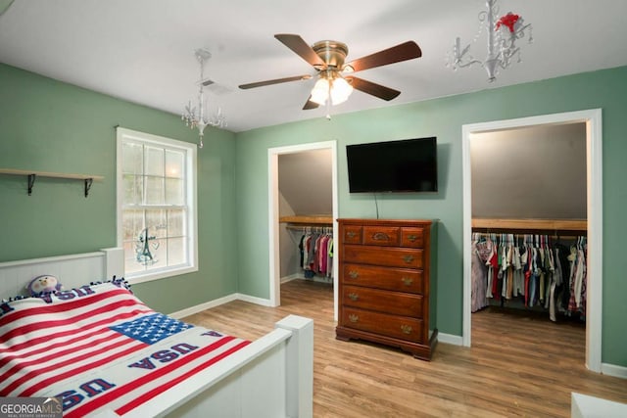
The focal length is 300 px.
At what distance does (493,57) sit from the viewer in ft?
4.16

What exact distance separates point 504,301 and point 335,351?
2555 millimetres

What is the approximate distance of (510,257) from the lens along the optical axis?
351 cm

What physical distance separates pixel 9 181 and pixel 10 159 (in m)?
0.17

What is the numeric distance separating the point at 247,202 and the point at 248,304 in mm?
1412

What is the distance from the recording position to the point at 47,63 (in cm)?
225

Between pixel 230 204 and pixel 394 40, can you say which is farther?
pixel 230 204

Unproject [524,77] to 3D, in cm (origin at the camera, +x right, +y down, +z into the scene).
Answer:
(175, -109, 248)

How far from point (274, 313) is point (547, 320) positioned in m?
3.19

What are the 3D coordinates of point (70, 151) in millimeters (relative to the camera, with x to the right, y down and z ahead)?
(-2153, -511, 2650)

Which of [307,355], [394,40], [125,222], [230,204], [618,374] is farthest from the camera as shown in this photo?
[230,204]

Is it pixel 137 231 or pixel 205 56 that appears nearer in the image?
pixel 205 56

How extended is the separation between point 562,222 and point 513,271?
29.6 inches

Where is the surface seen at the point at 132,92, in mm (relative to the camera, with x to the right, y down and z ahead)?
(-1698, -1095, 2814)

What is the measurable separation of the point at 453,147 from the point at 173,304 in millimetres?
3482

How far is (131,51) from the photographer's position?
2.06 m

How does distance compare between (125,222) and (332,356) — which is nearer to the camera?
(332,356)

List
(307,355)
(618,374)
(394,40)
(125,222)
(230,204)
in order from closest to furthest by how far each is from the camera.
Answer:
(307,355) → (394,40) → (618,374) → (125,222) → (230,204)

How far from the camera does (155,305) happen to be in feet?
10.8

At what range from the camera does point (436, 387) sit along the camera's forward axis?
2.22 meters

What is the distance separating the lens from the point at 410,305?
266 centimetres

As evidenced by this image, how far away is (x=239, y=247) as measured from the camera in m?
4.34

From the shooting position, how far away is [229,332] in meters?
3.16
